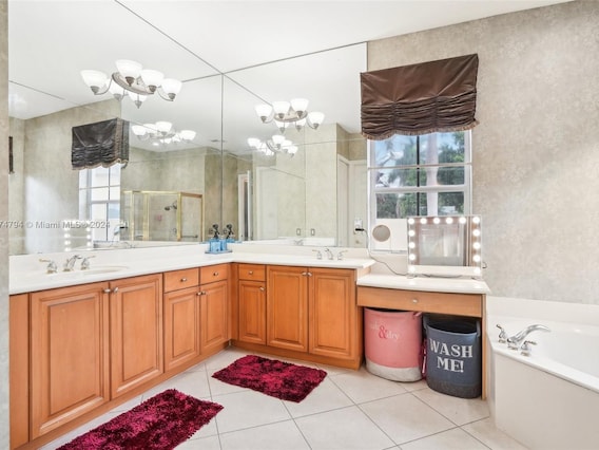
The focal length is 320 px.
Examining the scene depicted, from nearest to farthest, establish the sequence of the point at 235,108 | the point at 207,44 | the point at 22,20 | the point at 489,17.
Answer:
the point at 22,20 < the point at 489,17 < the point at 207,44 < the point at 235,108

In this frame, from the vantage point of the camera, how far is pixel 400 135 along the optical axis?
2.92 metres

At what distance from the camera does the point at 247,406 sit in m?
2.13

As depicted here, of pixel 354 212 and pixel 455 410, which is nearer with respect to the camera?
pixel 455 410

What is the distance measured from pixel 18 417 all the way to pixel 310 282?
1858 mm

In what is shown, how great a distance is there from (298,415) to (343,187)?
1965 millimetres

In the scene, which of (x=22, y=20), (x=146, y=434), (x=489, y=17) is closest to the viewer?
(x=146, y=434)

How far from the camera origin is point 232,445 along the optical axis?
5.79ft

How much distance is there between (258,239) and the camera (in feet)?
11.9

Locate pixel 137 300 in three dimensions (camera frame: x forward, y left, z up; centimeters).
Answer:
(220, 108, -50)

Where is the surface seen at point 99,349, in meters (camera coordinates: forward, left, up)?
(1.97, 1.19, -0.74)

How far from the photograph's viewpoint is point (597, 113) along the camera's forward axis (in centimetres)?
232

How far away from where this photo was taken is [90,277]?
192 centimetres

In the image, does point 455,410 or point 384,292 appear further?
point 384,292

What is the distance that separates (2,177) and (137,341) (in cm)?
130

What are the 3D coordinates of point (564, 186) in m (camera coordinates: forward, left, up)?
(2.41, -2.05, 0.30)

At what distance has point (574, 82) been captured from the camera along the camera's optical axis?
2373 millimetres

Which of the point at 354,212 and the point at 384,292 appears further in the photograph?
the point at 354,212

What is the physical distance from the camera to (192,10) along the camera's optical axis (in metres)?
2.61

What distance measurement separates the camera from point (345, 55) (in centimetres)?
309

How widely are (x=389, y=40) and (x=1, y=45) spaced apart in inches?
109

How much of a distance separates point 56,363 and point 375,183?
2622 millimetres

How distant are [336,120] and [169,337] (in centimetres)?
240
